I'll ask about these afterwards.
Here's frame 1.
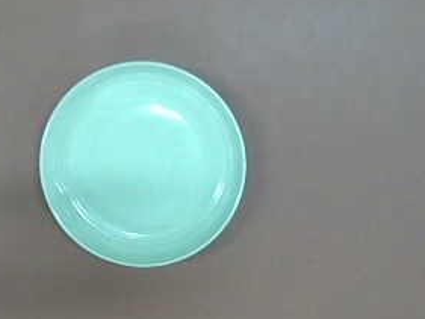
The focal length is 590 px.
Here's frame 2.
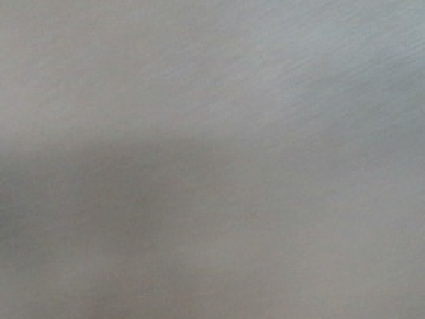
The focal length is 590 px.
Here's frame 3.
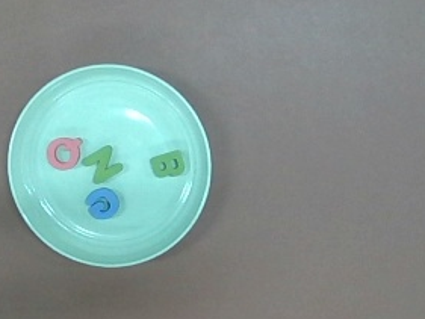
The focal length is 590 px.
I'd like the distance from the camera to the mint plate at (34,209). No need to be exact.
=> 0.57m.
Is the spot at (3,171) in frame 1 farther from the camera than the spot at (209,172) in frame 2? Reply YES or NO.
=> YES.
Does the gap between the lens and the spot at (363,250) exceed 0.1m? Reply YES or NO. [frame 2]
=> YES.
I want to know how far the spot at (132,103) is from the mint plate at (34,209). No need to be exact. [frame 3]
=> 0.14m.
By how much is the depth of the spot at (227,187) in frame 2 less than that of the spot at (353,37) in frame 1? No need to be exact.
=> 0.42m.
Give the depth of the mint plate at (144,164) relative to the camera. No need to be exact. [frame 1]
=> 0.58m.
